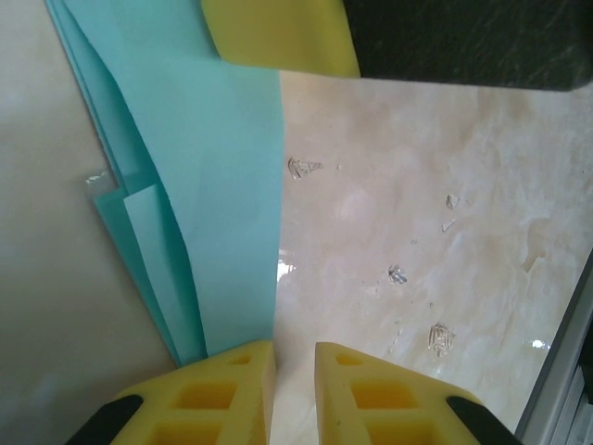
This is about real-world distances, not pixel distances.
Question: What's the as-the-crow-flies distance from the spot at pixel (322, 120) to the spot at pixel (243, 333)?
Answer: 2.5 in

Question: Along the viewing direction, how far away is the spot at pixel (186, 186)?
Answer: 3.2 in

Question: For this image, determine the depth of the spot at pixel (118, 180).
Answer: 2.9 in

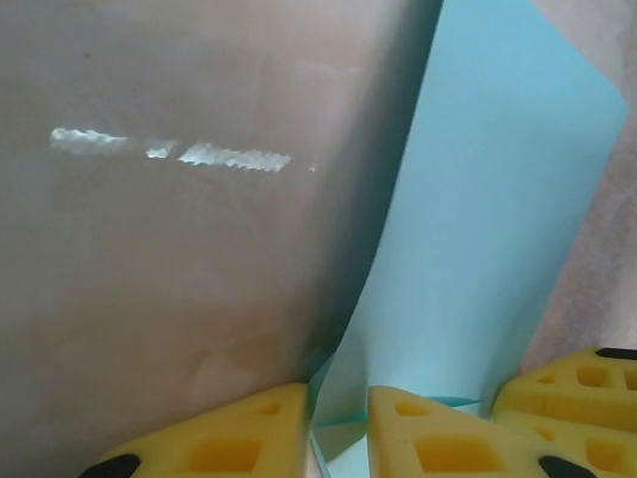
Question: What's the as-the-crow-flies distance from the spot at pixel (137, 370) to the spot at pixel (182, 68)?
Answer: 1.7 in

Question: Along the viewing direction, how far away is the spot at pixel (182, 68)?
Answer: 2.5 in

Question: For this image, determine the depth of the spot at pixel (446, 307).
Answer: 4.5 in

